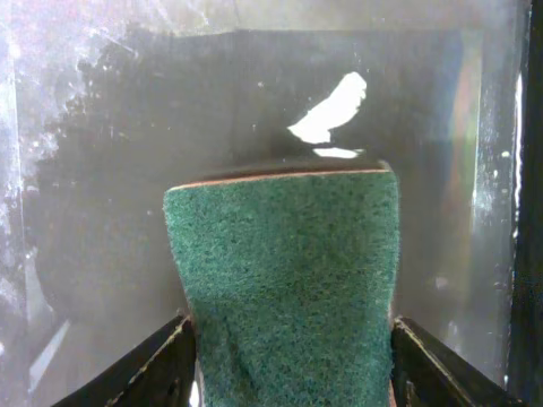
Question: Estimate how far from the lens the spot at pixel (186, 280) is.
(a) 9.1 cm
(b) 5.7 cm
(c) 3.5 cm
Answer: (a)

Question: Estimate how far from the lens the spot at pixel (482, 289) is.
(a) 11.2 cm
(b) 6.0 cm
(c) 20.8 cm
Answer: (a)

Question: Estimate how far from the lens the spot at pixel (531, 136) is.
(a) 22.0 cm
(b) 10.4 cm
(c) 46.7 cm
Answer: (b)

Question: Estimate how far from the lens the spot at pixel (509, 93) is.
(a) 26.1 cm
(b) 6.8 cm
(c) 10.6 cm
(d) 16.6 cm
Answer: (c)

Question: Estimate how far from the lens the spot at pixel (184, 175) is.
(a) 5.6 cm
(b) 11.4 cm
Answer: (b)

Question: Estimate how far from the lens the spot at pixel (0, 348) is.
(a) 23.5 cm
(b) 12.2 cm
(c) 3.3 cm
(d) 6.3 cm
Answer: (b)

